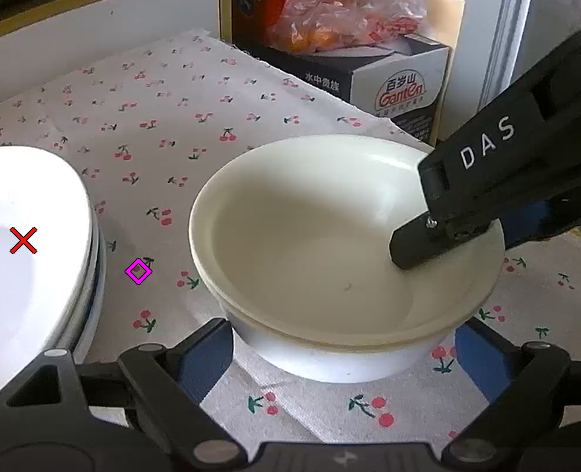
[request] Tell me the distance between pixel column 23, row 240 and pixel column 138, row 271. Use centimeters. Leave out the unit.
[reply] 6.9
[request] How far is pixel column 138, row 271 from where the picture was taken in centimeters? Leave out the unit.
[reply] 21.4
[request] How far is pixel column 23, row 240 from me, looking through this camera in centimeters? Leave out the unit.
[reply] 20.1
